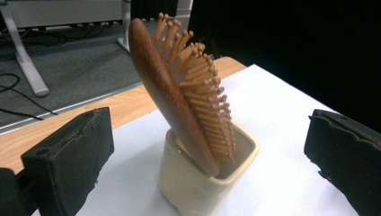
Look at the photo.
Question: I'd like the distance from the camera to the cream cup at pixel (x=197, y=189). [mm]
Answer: roughly 187 millimeters

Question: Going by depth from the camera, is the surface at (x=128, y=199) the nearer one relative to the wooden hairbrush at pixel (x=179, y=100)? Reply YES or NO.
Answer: NO

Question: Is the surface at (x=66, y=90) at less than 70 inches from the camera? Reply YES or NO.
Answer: YES

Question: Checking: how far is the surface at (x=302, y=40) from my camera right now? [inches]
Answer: roughly 41 inches

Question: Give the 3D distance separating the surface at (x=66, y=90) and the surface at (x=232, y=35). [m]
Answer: roughly 1.20 meters

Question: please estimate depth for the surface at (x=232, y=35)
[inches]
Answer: roughly 56 inches

